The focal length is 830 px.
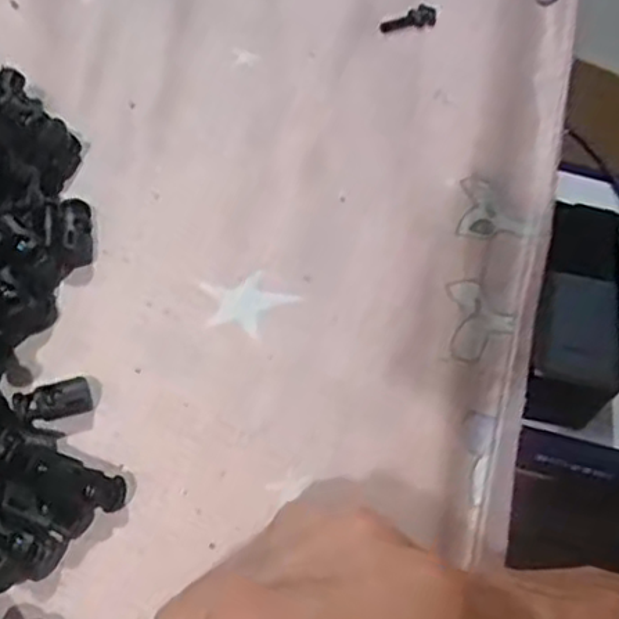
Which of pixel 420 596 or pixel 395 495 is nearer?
pixel 420 596

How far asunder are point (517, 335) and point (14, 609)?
0.228 meters

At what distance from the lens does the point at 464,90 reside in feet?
1.342

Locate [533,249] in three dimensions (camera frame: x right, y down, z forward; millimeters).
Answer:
(98, -25, 382)

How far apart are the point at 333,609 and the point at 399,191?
22.8 centimetres

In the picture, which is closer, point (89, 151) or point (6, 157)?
point (6, 157)

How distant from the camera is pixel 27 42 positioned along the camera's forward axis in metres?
0.394

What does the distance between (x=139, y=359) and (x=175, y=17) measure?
0.184 metres

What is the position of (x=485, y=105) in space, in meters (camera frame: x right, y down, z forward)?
(0.080, -0.092, 0.408)

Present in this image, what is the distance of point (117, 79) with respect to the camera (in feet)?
1.258

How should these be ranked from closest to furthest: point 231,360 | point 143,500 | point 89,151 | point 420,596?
point 420,596 < point 143,500 < point 231,360 < point 89,151

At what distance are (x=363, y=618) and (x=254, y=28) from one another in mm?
320

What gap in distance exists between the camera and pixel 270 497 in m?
0.284

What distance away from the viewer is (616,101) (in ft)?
3.243

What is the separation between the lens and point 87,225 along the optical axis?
33.5 centimetres

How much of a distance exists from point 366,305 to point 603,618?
14.3 centimetres

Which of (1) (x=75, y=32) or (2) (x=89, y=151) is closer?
(2) (x=89, y=151)

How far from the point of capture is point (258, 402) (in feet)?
0.998

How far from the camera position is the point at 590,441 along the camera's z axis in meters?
0.501

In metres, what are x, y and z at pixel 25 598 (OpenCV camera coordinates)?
(-0.093, 0.094, 0.254)

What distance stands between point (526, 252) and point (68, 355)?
0.668ft

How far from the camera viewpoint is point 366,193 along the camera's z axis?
369 millimetres

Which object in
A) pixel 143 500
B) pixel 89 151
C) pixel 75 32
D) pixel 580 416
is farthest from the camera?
pixel 580 416
